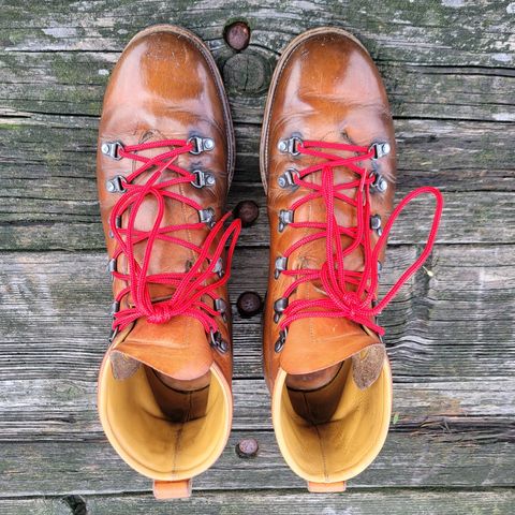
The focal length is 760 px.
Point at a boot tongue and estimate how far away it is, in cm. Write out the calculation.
Position in the image: (330, 344)
Edge pixels: (288, 329), (382, 363)
Span in pixels = sqrt((382 - 288)^2 + (363 - 329)^2) = 100 px
Physical span: about 6.7 cm
Depth = focal length * physical span / span in pixels = 760 * 6.7 / 100 = 50.9 cm
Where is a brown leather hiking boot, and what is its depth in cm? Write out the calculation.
Position in the image: (168, 258)
Edge pixels: (165, 26), (168, 496)
Span in pixels = sqrt((168 - 165)^2 + (496 - 26)^2) = 470 px
Physical span: about 33.4 cm
Depth = focal length * physical span / span in pixels = 760 * 33.4 / 470 = 54.0 cm
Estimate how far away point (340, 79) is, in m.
0.546
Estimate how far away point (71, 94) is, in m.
0.562
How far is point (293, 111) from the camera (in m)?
0.552
